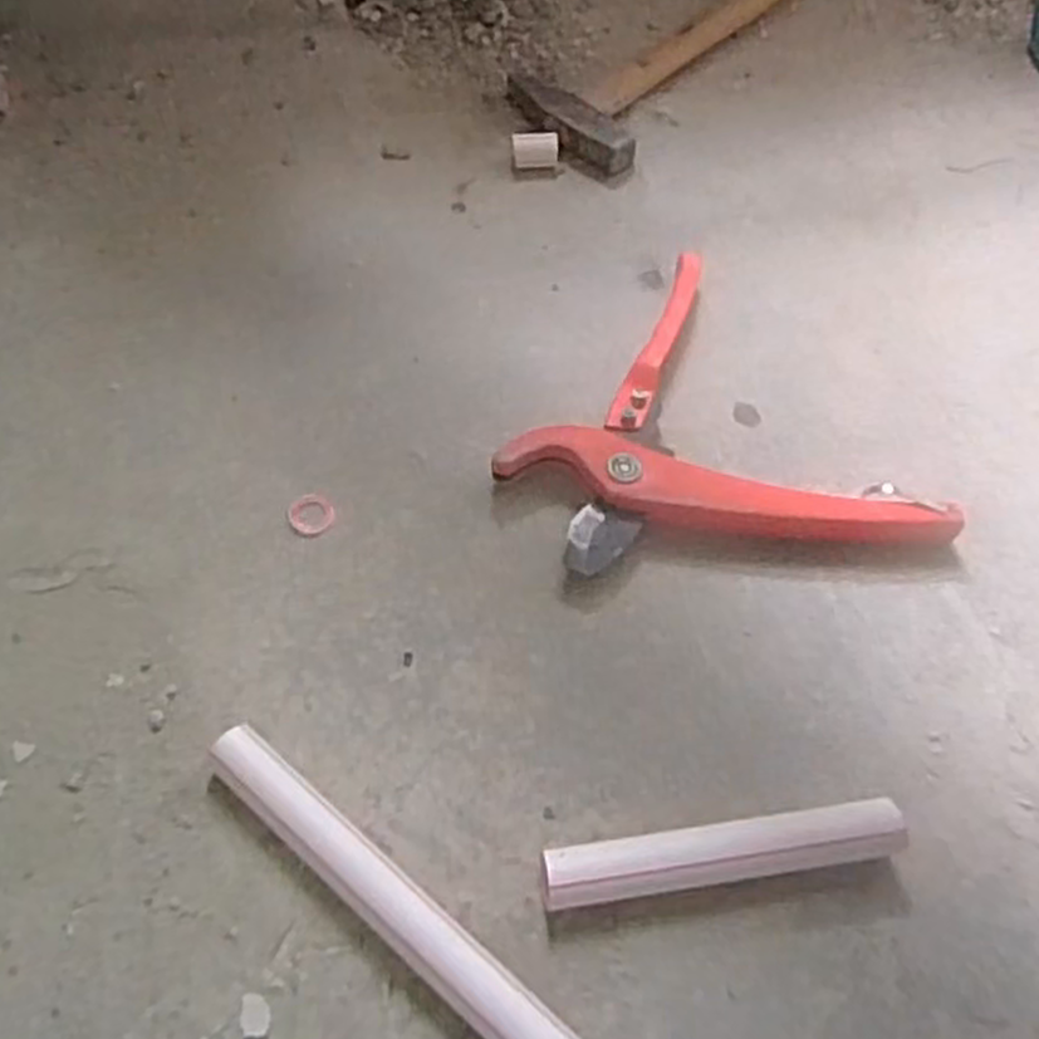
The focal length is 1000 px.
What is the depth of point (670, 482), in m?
0.465
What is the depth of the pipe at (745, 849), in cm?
37.9
